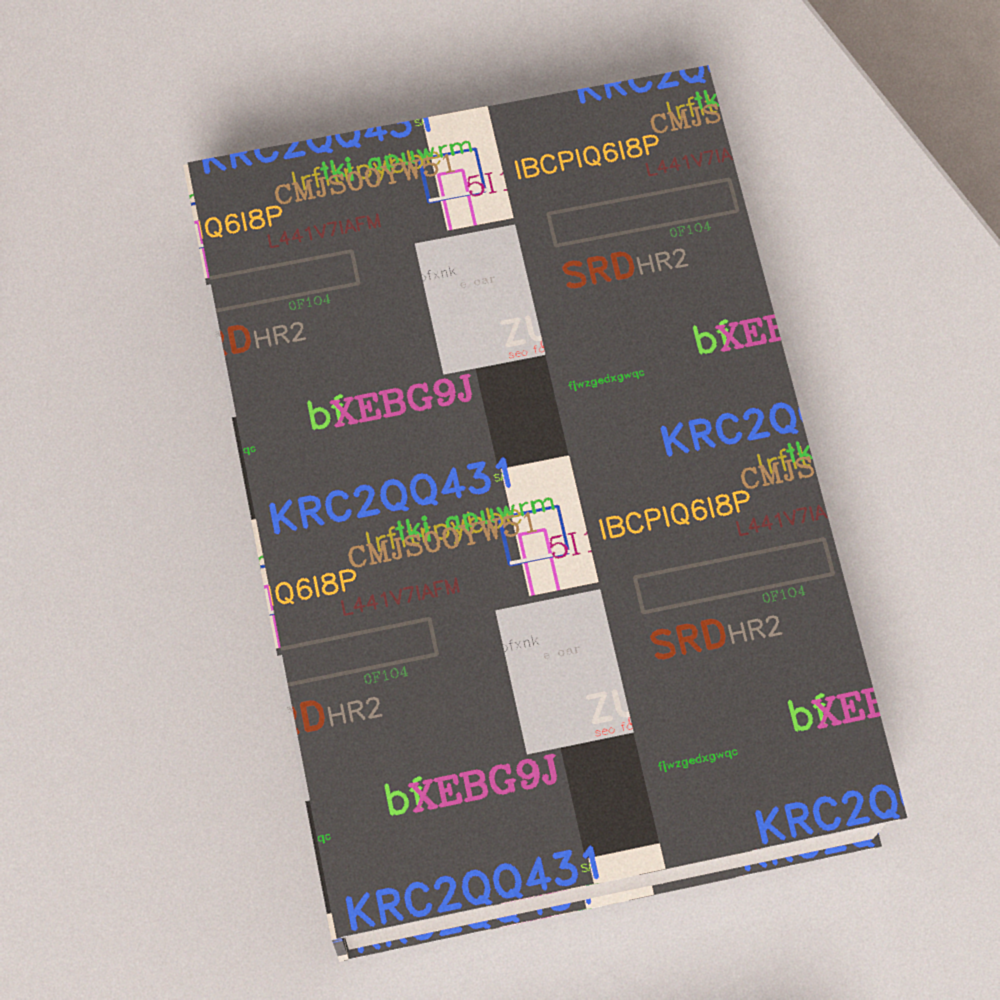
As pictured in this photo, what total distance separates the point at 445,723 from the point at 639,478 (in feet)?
0.22

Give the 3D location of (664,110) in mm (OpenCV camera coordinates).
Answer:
(36, -86, 558)

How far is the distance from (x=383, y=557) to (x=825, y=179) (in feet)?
0.49

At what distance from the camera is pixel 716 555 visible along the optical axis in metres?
0.53

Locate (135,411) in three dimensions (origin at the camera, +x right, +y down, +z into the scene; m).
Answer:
(-0.083, -0.020, 0.571)

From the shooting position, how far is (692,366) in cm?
54.0

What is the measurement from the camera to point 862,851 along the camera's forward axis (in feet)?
1.78

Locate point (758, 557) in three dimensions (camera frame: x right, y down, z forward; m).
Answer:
(0.054, 0.012, 0.527)

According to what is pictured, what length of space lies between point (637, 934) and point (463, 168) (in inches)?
6.70

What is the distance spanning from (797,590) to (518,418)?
69 mm

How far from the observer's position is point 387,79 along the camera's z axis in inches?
23.53

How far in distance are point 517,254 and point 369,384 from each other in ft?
0.14

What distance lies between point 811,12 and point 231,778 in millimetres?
229

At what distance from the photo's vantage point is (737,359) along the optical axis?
54.1 cm

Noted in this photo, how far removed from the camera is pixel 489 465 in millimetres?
533

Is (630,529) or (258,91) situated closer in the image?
(630,529)

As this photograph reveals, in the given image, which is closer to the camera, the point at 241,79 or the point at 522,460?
the point at 522,460

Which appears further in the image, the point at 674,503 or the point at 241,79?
the point at 241,79

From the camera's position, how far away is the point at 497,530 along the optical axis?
528 mm

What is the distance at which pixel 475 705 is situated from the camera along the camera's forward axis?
51.7 centimetres

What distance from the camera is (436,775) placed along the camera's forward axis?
1.680 ft
